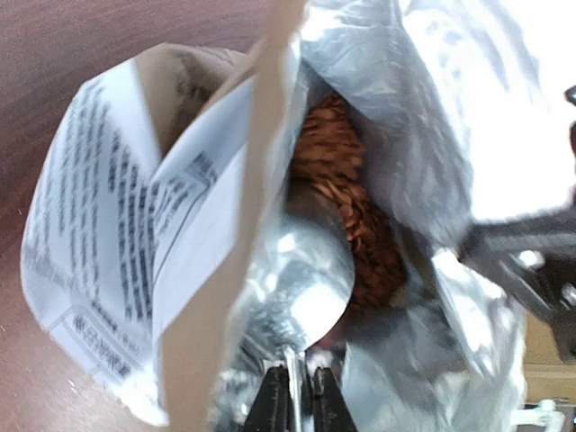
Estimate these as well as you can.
the spot at pixel column 557, row 269 depth (from camera): 3.2 in
closer to viewer the spot at pixel column 536, row 247 vs the spot at pixel column 537, row 370: The spot at pixel column 536, row 247
d(the spot at pixel column 274, row 401, the spot at pixel column 557, row 269): 4.2 in
range to the spot at pixel column 274, row 401: 2.8 in
